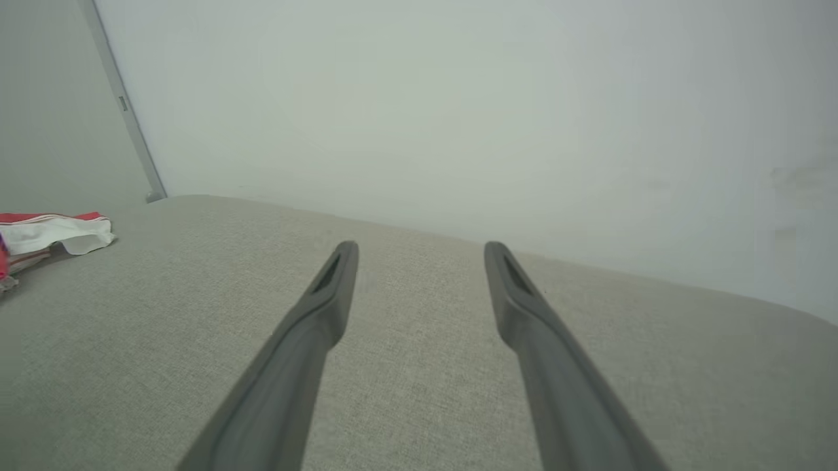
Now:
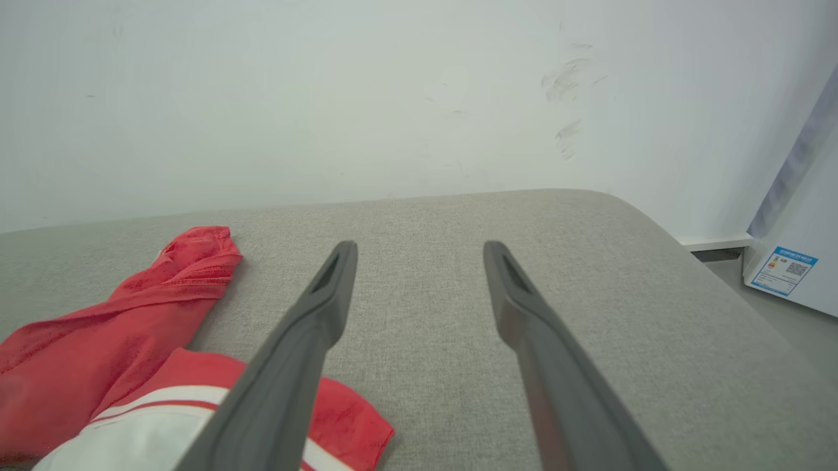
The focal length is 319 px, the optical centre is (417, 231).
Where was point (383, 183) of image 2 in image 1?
[544, 235]
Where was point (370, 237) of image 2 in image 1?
[561, 308]
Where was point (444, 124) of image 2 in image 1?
[635, 192]
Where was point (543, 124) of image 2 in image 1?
[757, 218]
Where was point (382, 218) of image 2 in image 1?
[568, 287]
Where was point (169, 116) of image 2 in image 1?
[369, 131]
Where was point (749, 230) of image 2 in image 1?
out of view
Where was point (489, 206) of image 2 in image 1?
[695, 307]
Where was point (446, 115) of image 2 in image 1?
[641, 183]
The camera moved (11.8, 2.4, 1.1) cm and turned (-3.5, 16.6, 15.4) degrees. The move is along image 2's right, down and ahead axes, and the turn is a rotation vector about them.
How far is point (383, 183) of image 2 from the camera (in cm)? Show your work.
Match in image 1: (544, 235)
Lens distortion: small
With the camera's turn undone = (544, 235) rotated by (3.5, -16.6, -15.4) degrees = (441, 196)
Parallax in x = 441 - 383 = 58 px
Pixels from centre = 441 - 417 = 24 px
Depth = (focal length · move right - pixels from centre · move ahead) / parallax = (319 · 11.8 - 24 · 1.1) / 58 = (3764.2 - 26.4) / 58 = 3737.8 / 58 = 64.4 cm
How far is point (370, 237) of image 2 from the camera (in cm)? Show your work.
Match in image 1: (561, 308)
Lens distortion: small
With the camera's turn undone = (561, 308) rotated by (3.5, -16.6, -15.4) degrees = (471, 257)
Parallax in x = 471 - 370 = 101 px
Pixels from centre = 471 - 417 = 54 px
Depth = (focal length · move right - pixels from centre · move ahead) / parallax = (319 · 11.8 - 54 · 1.1) / 101 = (3764.2 - 59.4) / 101 = 3704.8 / 101 = 36.7 cm
